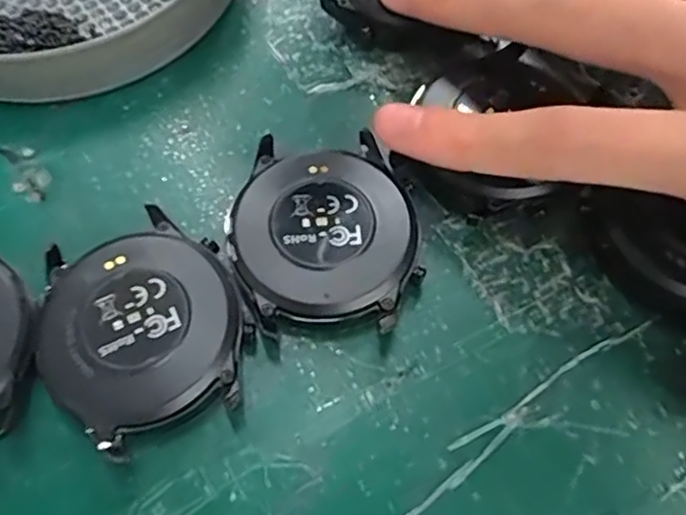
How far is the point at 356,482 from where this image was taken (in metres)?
0.132

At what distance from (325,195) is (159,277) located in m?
0.043

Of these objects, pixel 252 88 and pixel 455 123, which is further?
pixel 252 88

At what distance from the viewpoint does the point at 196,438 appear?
0.135 meters

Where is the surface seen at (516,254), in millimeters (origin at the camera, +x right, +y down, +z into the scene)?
(41, -1, 155)

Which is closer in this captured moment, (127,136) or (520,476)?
(520,476)

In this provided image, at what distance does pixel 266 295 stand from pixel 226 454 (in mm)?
34

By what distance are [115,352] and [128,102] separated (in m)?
0.080

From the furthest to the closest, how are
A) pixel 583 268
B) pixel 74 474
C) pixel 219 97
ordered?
pixel 219 97 → pixel 583 268 → pixel 74 474

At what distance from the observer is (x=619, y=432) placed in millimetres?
137

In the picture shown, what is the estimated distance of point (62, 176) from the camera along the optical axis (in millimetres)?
164

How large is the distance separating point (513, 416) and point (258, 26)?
0.432 feet

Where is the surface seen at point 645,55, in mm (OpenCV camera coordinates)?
(63, -43, 137)

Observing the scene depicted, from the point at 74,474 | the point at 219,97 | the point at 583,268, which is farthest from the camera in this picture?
the point at 219,97

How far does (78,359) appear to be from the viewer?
0.428 ft

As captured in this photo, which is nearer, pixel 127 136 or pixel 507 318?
pixel 507 318

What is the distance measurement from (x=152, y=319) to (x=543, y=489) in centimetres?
8.7

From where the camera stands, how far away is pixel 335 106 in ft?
0.577

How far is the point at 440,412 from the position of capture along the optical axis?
0.455 ft

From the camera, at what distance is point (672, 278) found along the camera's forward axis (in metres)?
0.143

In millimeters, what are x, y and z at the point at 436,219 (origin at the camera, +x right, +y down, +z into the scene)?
(23, -10, 160)

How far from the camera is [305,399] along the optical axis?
0.459ft

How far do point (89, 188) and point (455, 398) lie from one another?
10.6 cm
